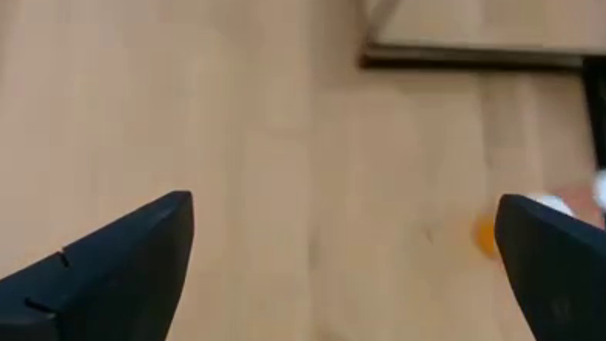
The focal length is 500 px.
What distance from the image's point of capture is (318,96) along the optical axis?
1.287ft

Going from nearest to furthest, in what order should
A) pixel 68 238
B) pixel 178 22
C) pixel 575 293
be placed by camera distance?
pixel 575 293 < pixel 68 238 < pixel 178 22

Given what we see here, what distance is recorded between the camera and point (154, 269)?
86mm

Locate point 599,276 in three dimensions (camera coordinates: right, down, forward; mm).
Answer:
(45, 16, 76)

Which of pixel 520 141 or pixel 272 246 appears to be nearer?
pixel 272 246

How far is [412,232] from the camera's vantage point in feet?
1.25

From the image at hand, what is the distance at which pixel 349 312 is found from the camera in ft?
1.20

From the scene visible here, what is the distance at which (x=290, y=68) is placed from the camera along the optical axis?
1.293 ft

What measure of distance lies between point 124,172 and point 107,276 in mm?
316

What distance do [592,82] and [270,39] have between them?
0.27m

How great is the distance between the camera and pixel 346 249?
37.4cm

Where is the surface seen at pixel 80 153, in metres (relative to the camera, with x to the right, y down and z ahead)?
(-0.164, -0.013, 0.367)

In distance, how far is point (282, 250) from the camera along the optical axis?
0.37 meters

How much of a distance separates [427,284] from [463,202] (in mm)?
68

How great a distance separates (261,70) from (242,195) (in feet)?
0.33

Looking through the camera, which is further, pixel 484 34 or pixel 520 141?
pixel 520 141

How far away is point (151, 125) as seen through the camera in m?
0.38

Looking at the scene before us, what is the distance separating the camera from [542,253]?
0.297ft

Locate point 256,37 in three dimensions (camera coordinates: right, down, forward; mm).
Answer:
(-37, -107, 396)

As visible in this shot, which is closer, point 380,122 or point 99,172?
point 99,172

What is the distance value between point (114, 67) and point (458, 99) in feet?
0.90

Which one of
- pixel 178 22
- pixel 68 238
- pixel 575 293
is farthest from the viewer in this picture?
pixel 178 22
